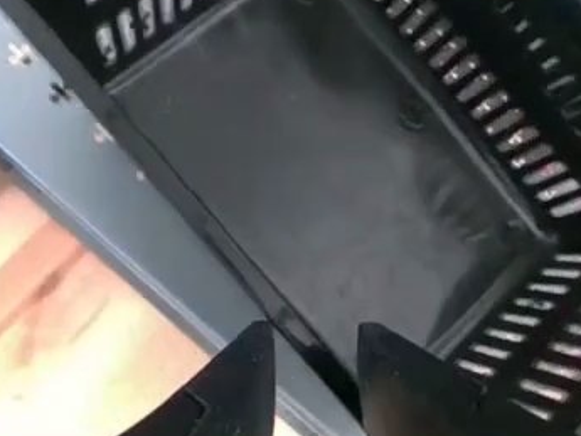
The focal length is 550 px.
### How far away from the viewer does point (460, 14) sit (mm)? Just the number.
161

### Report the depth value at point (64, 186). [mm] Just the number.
147

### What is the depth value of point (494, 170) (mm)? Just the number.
181

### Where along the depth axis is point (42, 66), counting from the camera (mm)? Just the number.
151

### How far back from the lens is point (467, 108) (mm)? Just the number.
176

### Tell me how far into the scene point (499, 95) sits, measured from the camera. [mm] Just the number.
167

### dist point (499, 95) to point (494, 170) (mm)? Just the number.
26

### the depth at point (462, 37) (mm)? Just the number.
165

